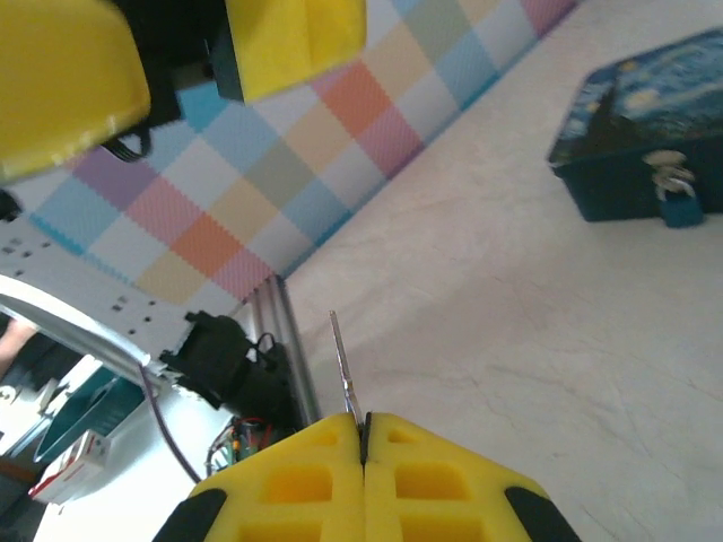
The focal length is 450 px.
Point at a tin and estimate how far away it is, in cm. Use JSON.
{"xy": [633, 114], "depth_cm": 33.7}
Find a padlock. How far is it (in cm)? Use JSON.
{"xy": [677, 191], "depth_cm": 31.9}
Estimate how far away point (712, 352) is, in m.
0.270
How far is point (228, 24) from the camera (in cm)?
14.7
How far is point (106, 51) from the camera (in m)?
0.070
